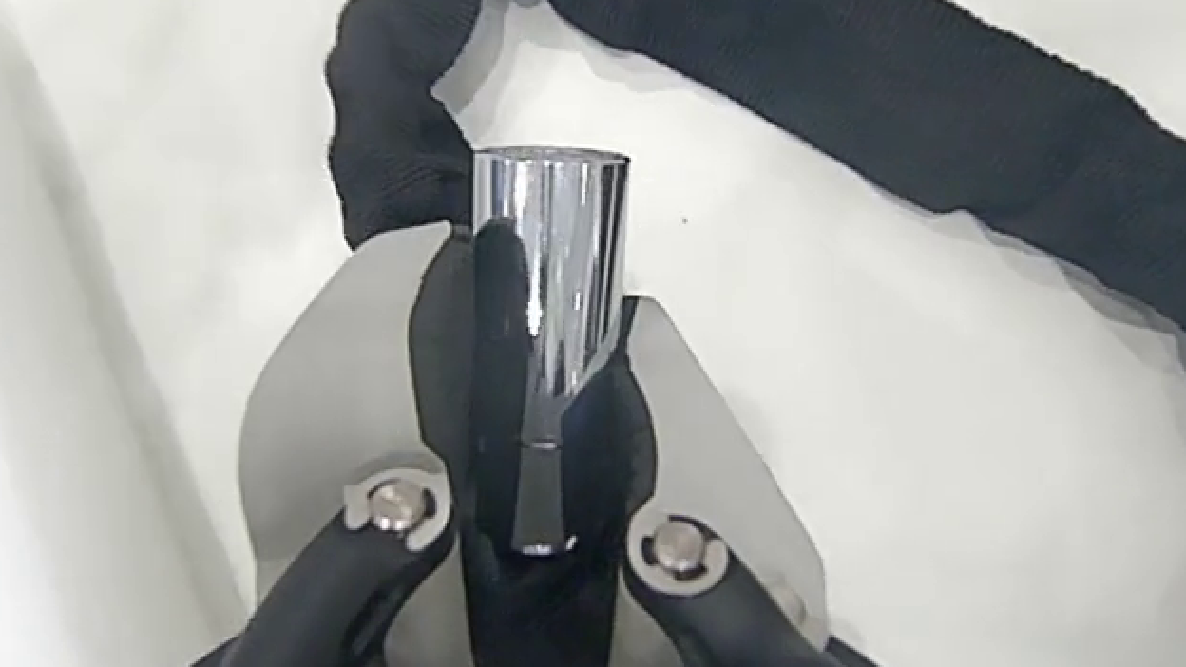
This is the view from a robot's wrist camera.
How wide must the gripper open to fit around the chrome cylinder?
17 millimetres.

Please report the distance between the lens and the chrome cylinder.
112 millimetres.

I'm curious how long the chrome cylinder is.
49 millimetres.

